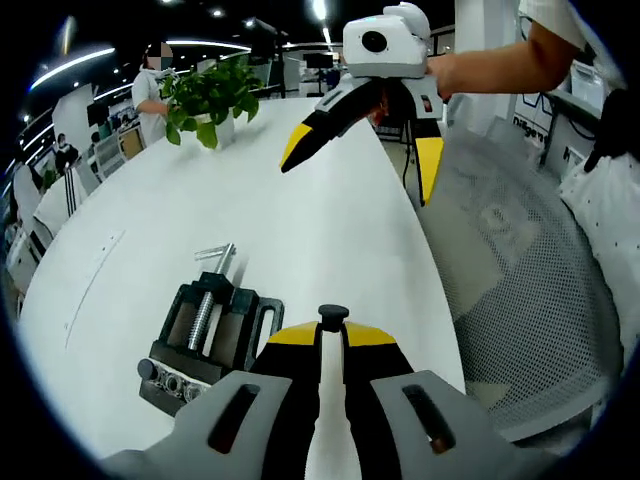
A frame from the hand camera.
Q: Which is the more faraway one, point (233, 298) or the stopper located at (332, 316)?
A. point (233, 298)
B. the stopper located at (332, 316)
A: A
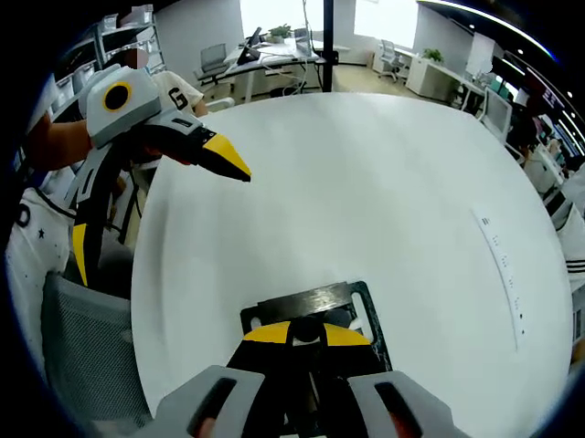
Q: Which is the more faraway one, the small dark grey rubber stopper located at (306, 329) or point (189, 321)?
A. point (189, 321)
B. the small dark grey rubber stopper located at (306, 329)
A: A
